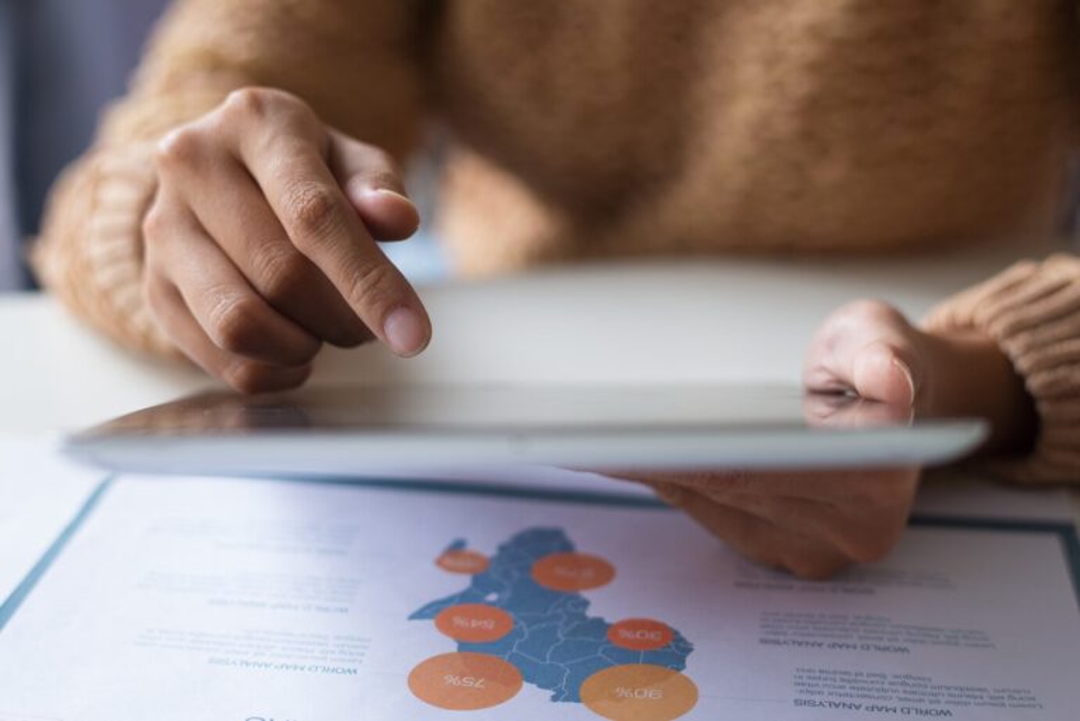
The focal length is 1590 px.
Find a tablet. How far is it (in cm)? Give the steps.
Pixel: (522, 427)
Edge pixels: (65, 442), (986, 427)
Apparent size = sqrt((986 - 65)^2 + (442 - 427)^2) = 921 px
True size: about 24.0 cm
Distance from the camera = focal length * true size / apparent size = 1590 * 24.0 / 921 = 41.4 cm
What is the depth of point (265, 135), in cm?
55.8
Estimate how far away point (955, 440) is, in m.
0.409
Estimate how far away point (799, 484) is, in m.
0.523
